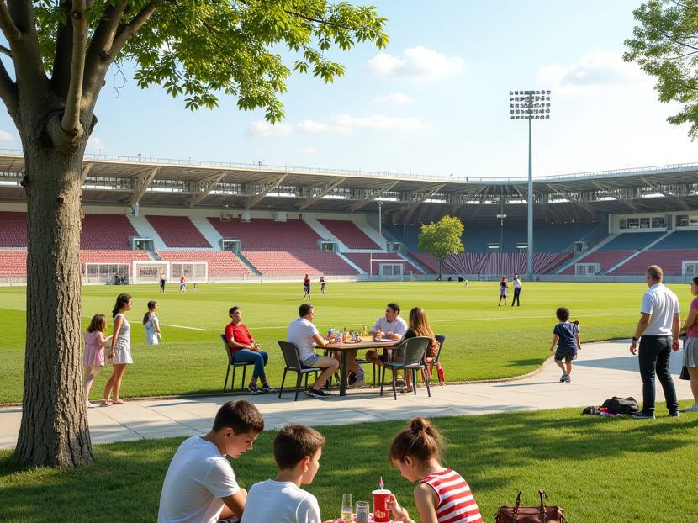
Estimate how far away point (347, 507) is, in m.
5.24
